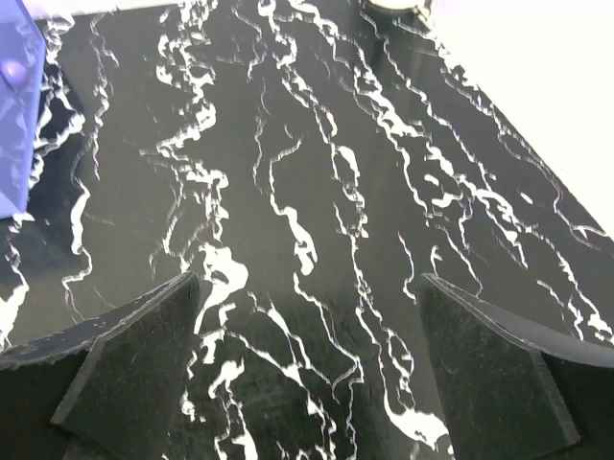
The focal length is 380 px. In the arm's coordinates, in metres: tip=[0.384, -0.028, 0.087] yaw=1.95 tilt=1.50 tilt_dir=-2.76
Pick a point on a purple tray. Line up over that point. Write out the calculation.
Purple tray: at (22, 43)
Spot straight below the gripper: (306, 347)
Gap right in the image ≈ -0.235 m
Gap up in the image ≈ 0.236 m
Image right, in the arm's axes = (cos(yaw), sin(yaw)) = (cos(1.95), sin(1.95)) = (-0.370, 0.929)
Image up, in the arm's axes = (-sin(yaw), cos(yaw)) = (-0.929, -0.370)
Move = gap right × image right + gap up × image up = -0.235 × (-0.370, 0.929) + 0.236 × (-0.929, -0.370) = (-0.132, -0.306) m
New position = tip + move = (0.384, -0.028) + (-0.132, -0.306) = (0.252, -0.334) m
Distance to move = √((-0.132)² + (-0.306)²) = 0.333 m
Lined up before moving (within 0.02 m)? 0.333 ≥ 0.02, so no
